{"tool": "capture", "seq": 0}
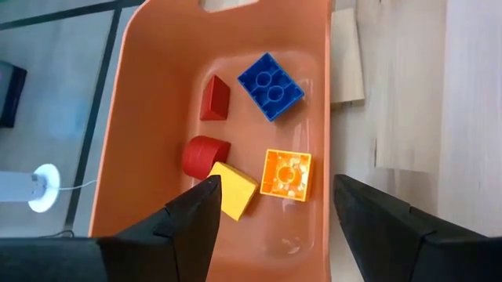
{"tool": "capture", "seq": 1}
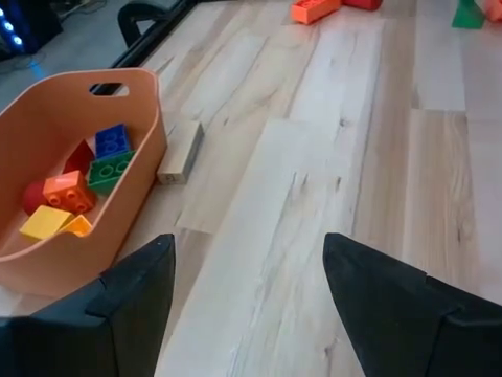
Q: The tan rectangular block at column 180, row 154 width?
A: Approximately 2.6 centimetres.
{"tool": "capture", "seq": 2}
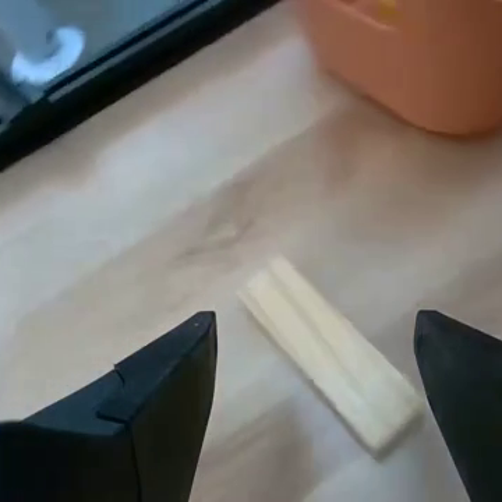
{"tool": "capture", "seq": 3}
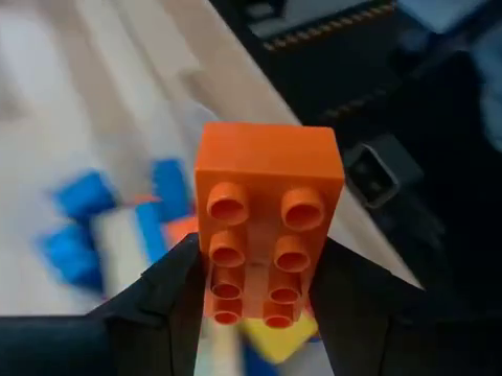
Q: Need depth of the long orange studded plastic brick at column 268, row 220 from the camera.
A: Approximately 7.9 centimetres.
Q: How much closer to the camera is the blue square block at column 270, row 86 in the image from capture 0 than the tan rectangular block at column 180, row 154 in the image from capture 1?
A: 12.5 centimetres.
